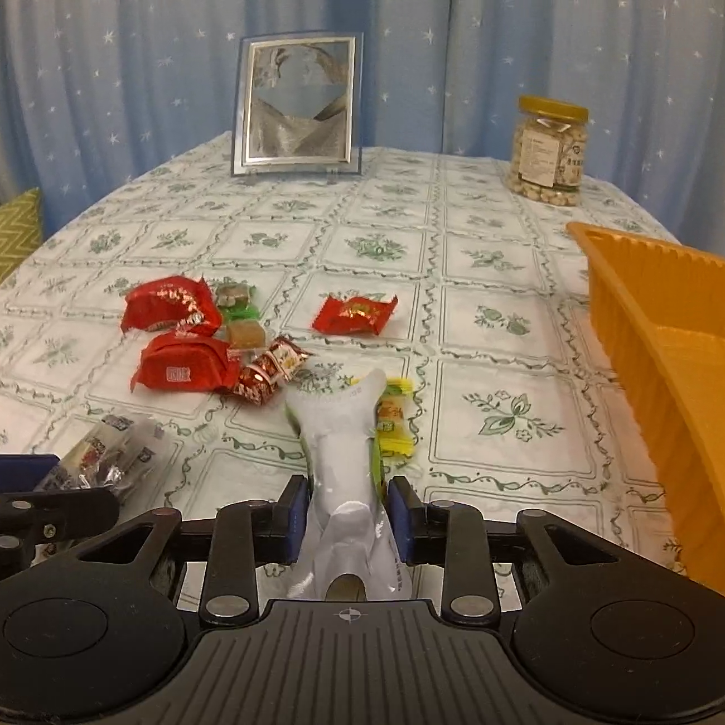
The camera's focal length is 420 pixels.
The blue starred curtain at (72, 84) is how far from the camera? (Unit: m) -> About 0.670 m.
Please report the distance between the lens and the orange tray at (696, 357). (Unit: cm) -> Its depth is about 23.7 cm.
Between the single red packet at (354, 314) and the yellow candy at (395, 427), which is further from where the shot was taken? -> The single red packet, it's more distant.
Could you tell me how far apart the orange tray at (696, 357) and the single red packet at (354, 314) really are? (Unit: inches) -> Around 10.4 in, point to point.
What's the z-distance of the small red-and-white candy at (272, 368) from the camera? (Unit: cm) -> It's 21.6 cm away.
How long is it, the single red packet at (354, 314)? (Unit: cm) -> 4.7 cm, roughly.
